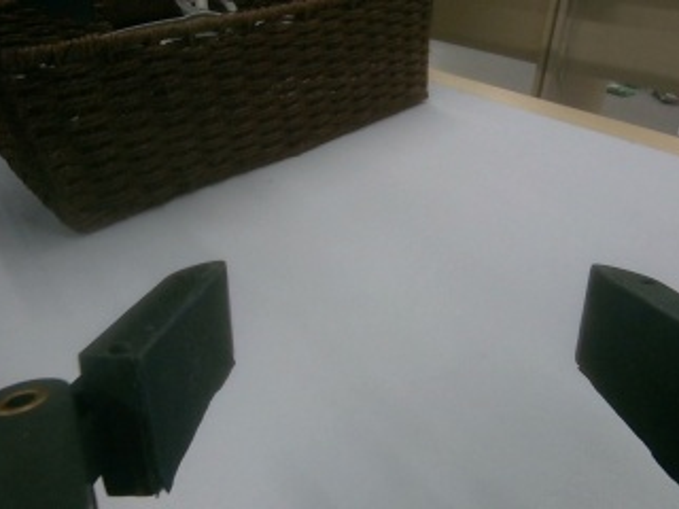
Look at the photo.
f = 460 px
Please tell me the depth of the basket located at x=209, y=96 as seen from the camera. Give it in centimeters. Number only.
34.9
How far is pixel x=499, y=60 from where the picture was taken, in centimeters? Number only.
203.0
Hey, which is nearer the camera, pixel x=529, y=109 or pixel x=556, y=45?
pixel x=529, y=109
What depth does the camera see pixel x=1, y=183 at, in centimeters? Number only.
40.5
